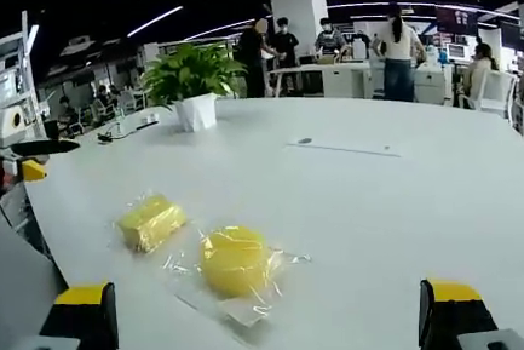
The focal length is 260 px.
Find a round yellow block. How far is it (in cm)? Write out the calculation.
Position in the image: (235, 253)
Edges: (202, 261), (269, 261)
Apparent size = 269 − 202 = 67 px
Physical size ≈ 7.3 cm
Depth = focal length × physical size ÷ apparent size = 260 × 7.3 ÷ 67 = 28.3 cm
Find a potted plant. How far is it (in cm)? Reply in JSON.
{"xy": [186, 78], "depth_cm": 74.7}
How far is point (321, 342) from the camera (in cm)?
19.1
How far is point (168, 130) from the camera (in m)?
1.044
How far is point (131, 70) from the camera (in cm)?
512.5
